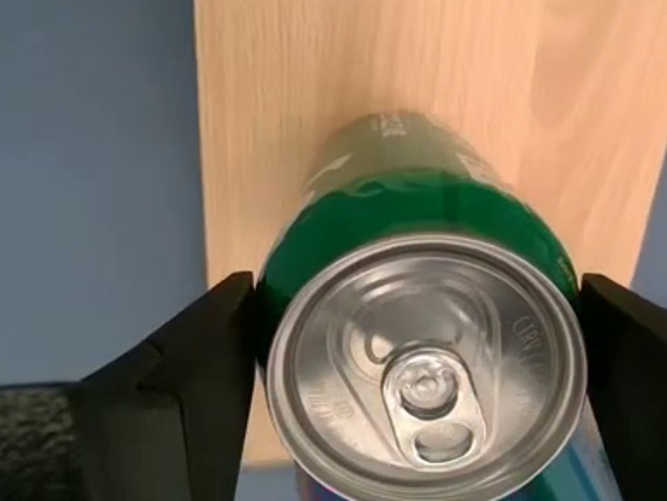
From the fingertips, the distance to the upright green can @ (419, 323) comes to 20 millimeters.
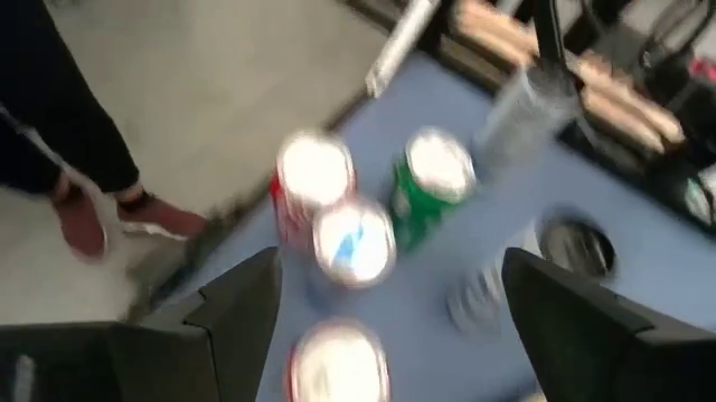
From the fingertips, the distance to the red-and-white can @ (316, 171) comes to 156 millimeters.
